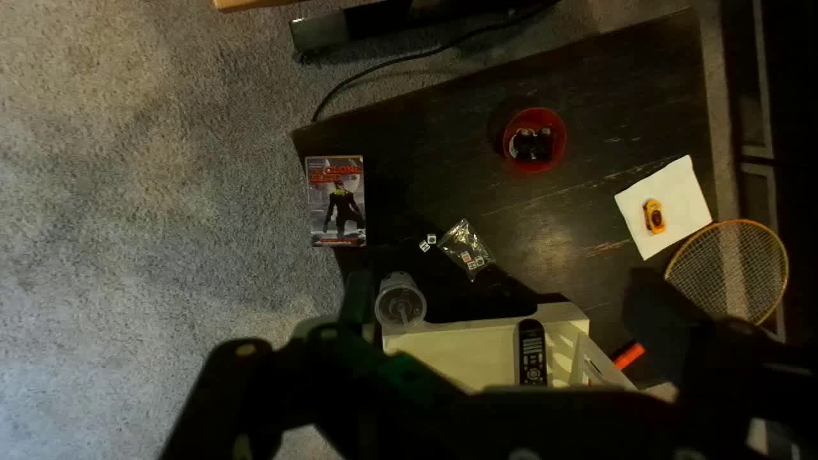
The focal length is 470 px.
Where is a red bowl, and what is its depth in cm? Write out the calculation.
Pixel: (538, 117)
Edges: (502, 139), (566, 139)
Size in pixels = 566 - 502 = 64 px
Real size ~ 11.7 cm
Depth = focal length * real size / size in pixels = 470 * 11.7 / 64 = 85.9 cm
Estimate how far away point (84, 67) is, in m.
1.17
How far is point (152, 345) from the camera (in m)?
1.38
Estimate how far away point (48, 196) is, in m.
1.25
